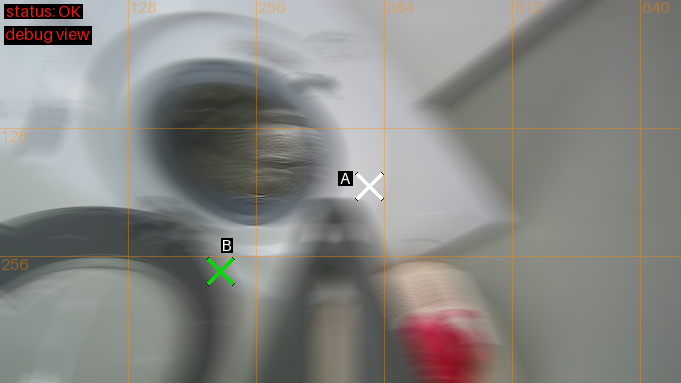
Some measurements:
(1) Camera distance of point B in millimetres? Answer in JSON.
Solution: {"result_mm": 686}
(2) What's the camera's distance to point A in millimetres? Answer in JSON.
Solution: {"result_mm": 520}
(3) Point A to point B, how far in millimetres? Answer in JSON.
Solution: {"result_mm": 440}
